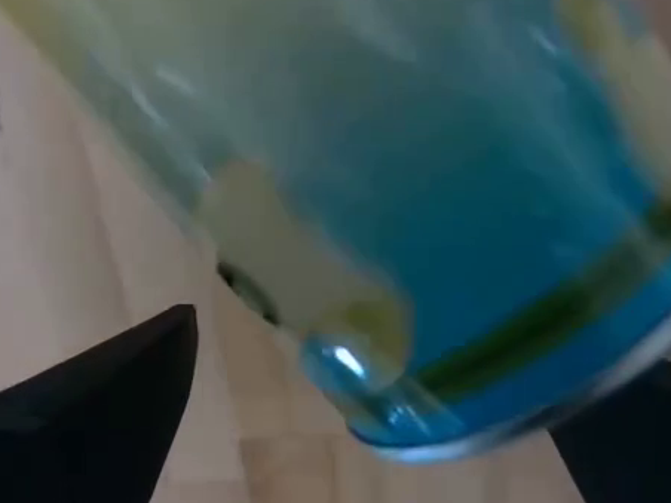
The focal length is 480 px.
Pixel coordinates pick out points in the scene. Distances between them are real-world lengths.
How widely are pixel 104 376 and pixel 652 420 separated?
80 millimetres

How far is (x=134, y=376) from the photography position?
7.4 cm

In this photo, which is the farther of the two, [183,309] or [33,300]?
[33,300]

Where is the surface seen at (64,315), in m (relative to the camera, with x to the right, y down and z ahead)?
(-0.071, 0.017, 0.124)

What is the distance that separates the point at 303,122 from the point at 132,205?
4.9cm

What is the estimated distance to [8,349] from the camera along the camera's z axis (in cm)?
12.8

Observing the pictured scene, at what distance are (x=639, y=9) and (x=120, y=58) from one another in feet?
0.36

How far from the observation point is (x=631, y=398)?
0.07 meters

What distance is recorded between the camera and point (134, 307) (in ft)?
0.40

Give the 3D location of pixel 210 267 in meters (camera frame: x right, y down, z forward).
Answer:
(-0.030, 0.004, 0.116)

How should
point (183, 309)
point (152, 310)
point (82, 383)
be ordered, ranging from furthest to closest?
point (152, 310) → point (183, 309) → point (82, 383)

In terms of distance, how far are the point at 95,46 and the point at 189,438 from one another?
10.0cm

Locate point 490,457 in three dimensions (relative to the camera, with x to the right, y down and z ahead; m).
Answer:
(0.037, 0.049, 0.115)

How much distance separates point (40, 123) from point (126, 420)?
81 mm

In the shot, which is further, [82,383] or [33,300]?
[33,300]

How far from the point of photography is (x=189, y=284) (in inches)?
4.61

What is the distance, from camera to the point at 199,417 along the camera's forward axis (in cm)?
12.4

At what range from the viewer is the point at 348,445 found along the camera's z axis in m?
0.12

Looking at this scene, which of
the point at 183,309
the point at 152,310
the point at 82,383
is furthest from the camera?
the point at 152,310

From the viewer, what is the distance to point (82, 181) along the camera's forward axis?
11.6cm

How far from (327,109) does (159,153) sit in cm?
4.3

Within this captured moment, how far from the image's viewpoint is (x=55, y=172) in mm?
116

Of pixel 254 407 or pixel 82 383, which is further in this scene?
pixel 254 407
